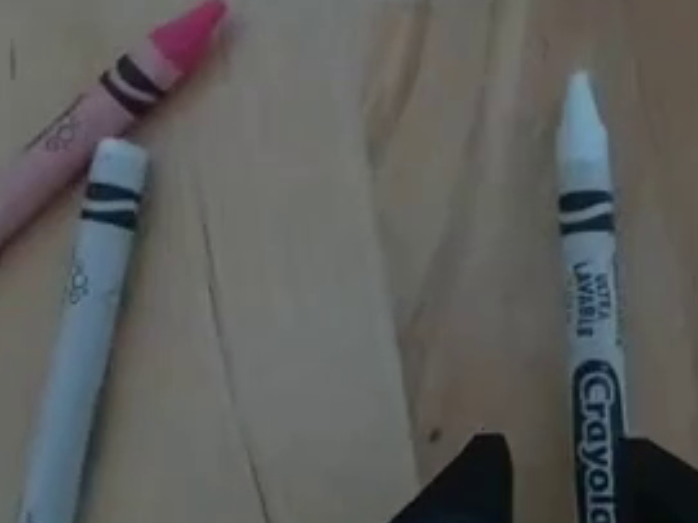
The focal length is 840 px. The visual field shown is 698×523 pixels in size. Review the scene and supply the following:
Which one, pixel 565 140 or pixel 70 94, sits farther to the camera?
pixel 70 94

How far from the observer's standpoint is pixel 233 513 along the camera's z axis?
138 mm

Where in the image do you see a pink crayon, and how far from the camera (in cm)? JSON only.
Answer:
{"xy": [9, 189], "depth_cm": 15.4}

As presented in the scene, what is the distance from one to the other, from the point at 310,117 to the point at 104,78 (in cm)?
3.5

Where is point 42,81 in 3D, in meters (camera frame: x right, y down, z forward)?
(-0.053, -0.031, 0.161)

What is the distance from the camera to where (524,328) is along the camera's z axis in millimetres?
131

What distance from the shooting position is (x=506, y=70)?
139 millimetres

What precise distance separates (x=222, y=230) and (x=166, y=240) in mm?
10

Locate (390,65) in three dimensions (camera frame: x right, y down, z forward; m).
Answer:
(0.008, -0.033, 0.145)

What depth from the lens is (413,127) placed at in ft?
0.465

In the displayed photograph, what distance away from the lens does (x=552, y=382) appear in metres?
0.128

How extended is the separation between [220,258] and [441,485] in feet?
0.234

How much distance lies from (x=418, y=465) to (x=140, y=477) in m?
0.047

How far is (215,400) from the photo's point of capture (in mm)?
142

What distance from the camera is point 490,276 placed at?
0.134 metres

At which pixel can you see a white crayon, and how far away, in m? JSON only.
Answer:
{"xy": [591, 446], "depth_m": 0.120}

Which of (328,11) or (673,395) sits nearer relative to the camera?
(673,395)

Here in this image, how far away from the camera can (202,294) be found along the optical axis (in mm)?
146
